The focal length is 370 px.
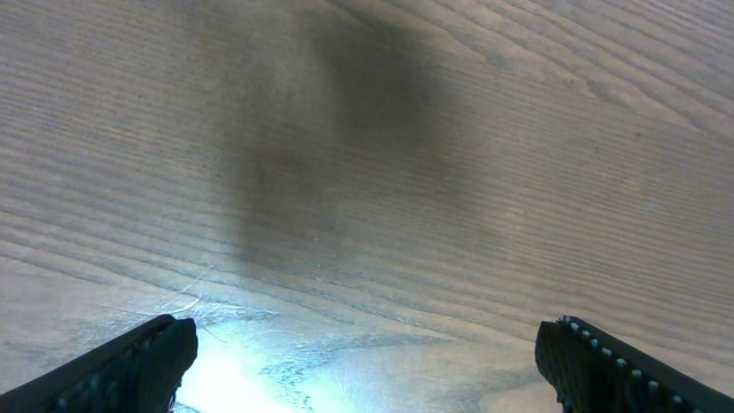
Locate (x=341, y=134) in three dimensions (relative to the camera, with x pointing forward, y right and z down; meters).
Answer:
(0.224, -0.018, -0.044)

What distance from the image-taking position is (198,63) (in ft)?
0.69

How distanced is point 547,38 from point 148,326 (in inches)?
11.32

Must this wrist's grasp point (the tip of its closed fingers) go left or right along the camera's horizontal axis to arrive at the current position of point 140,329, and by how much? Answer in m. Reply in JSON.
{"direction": "left", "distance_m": 0.047}

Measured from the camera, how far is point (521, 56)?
25.4 centimetres

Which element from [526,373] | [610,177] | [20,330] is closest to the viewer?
[20,330]

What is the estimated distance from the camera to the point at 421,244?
0.23 meters

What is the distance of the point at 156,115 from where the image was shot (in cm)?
20.3

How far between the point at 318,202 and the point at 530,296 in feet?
0.49

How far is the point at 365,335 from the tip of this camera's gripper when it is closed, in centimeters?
13.0

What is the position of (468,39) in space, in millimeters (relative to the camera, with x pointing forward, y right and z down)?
(246, 65, -112)

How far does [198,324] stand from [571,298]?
233 millimetres

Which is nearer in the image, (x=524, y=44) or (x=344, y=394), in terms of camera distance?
(x=344, y=394)

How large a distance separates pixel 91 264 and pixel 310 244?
113mm

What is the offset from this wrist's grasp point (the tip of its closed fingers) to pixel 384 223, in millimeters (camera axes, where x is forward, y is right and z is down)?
(130, 10, -24)

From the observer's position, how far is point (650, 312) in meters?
0.26

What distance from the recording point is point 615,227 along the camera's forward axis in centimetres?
25.9

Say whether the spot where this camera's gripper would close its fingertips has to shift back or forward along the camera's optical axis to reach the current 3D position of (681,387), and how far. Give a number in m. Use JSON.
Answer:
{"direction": "back", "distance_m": 0.031}

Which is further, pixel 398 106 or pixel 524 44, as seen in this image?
pixel 524 44

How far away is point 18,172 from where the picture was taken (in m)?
0.19

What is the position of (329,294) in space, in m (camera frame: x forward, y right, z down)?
(0.216, -0.024, 0.050)

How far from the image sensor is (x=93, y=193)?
194 mm

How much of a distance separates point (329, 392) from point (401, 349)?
4.8cm

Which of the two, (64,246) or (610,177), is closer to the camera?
(64,246)

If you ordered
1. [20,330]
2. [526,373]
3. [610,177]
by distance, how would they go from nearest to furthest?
[20,330], [526,373], [610,177]

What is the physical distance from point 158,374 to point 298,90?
0.17 meters

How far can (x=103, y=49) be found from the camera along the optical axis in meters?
0.20
